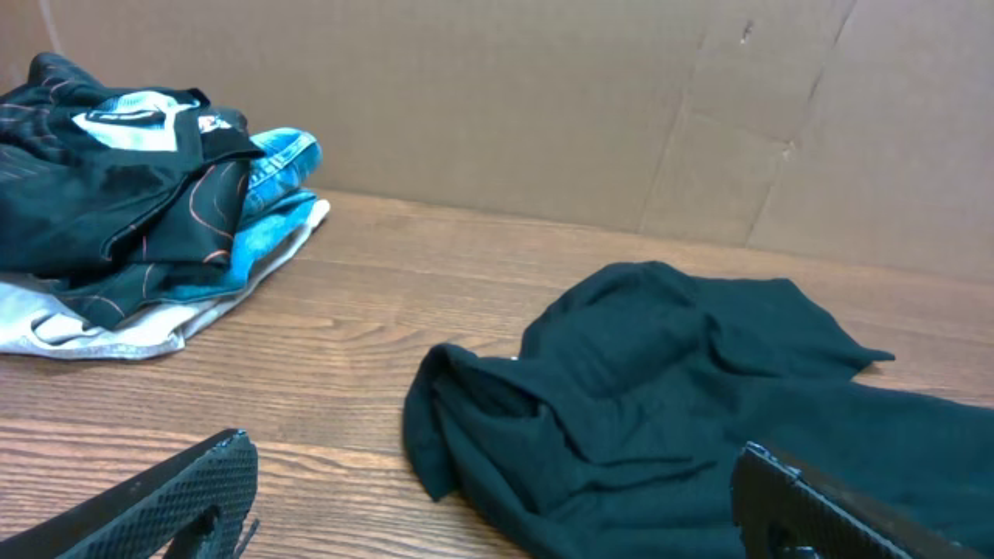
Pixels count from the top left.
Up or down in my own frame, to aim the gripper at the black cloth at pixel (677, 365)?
down
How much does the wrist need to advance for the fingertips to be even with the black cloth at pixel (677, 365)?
roughly 260 mm
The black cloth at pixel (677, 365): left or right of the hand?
right
